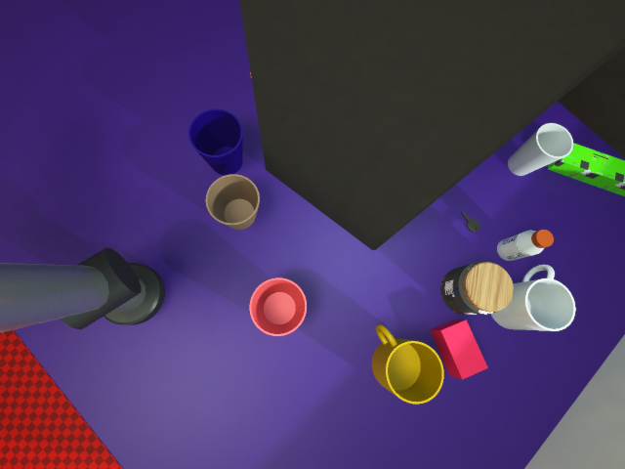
Question: How far back from the lens is the jar seen at (x=477, y=288) in cm? Round it. Spell it out.
Answer: fifty-eight centimetres

Question: How far back from the lens is the spot at pixel (x=406, y=404) in cm? Round it. Spell it out.
Answer: sixty-three centimetres

Question: How far back from the lens is the cup seen at (x=534, y=154) in cm? Round it. Spell it out.
Answer: sixty-six centimetres

